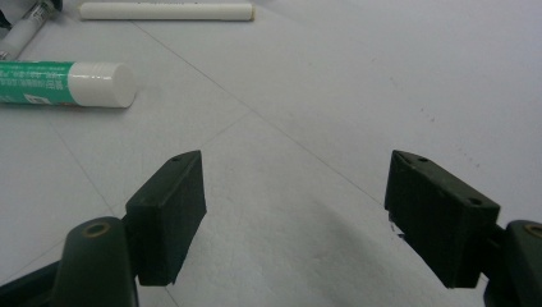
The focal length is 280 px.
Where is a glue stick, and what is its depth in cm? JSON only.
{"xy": [87, 85], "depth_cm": 15.2}
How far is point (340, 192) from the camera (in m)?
0.135
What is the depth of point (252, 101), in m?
0.173
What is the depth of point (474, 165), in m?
0.146
